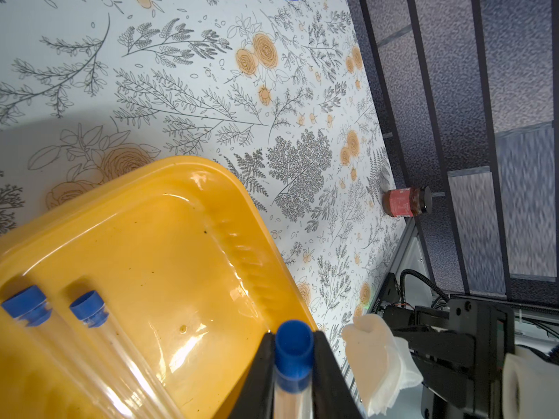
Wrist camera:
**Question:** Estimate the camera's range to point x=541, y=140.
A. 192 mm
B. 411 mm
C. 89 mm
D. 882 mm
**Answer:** B. 411 mm

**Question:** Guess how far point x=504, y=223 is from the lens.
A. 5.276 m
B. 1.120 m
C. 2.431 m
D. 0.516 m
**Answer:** D. 0.516 m

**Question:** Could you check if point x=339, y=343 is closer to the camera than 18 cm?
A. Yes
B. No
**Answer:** B. No

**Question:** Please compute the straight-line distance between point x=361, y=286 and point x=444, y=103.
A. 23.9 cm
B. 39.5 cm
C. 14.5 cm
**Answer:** B. 39.5 cm

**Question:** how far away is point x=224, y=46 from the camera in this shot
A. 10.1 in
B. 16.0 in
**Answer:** A. 10.1 in

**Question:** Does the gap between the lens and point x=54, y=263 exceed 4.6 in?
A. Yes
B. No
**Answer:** A. Yes

